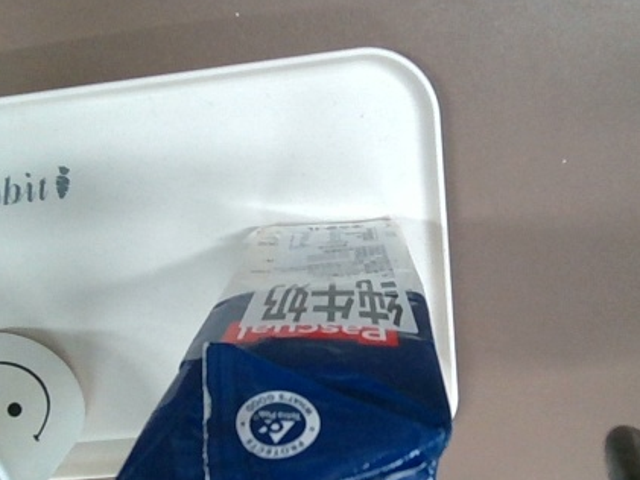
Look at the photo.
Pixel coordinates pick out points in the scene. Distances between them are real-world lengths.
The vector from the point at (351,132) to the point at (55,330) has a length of 19.8 centimetres.
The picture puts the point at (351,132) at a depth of 29.2 centimetres.
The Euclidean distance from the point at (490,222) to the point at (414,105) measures 7.4 centimetres.
